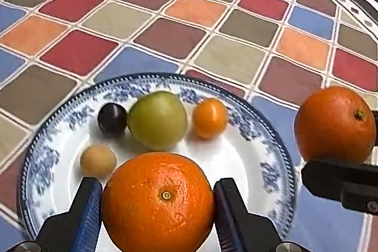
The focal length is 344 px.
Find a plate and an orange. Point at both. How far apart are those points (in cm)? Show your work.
Plate: at (61, 173), depth ≈ 26.1 cm
Orange: at (157, 207), depth ≈ 10.2 cm
Difference in the image plane ≈ 8.0 cm
Depth difference = 26.1 - 10.2 = 15.9 cm
Straight-line distance = sqrt(difference in the image plane^2 + depth difference^2) = sqrt(8.0^2 + 15.9^2) = 17.8 cm
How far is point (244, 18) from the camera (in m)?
0.442
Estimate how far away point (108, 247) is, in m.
0.224
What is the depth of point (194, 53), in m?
0.383
